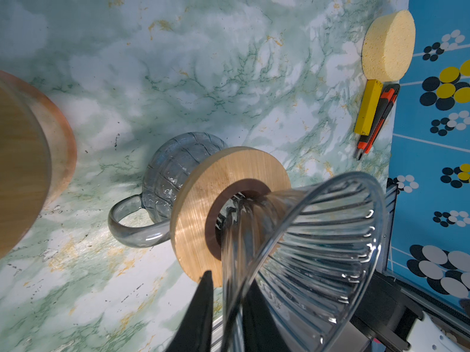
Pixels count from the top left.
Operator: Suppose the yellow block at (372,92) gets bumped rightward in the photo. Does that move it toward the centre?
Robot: no
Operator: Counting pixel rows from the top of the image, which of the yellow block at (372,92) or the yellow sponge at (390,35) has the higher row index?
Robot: the yellow block
